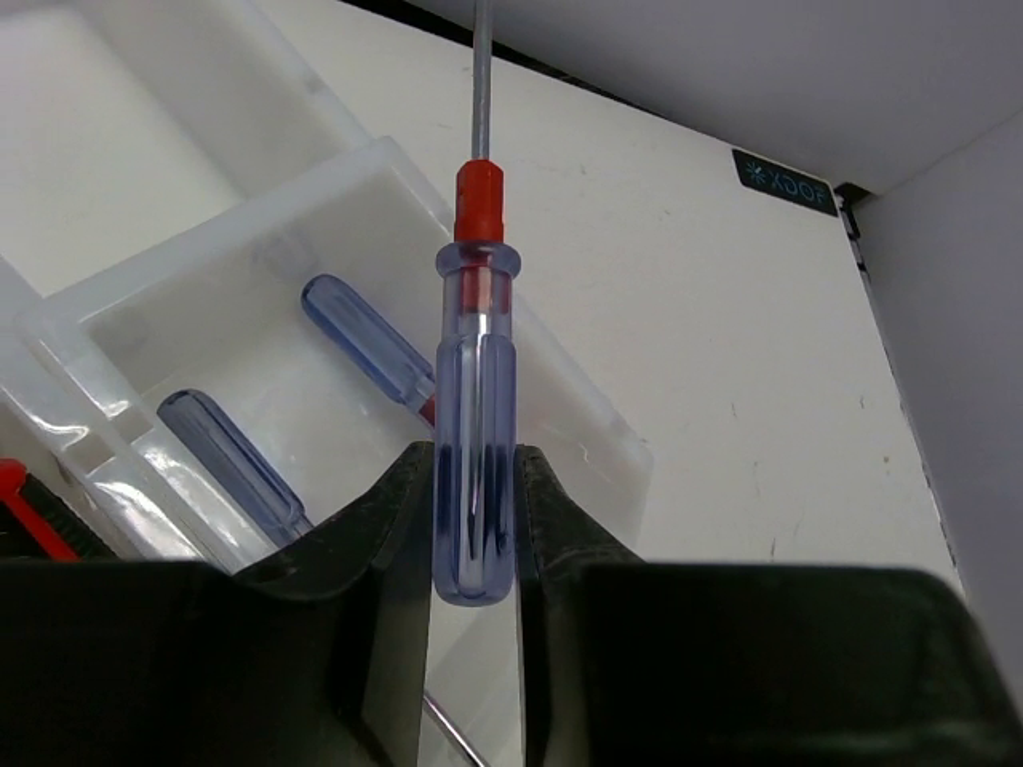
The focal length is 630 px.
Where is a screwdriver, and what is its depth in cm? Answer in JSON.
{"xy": [464, 454], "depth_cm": 13.3}
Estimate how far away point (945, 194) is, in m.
0.486
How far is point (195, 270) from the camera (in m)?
0.162
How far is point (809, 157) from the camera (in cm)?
48.6
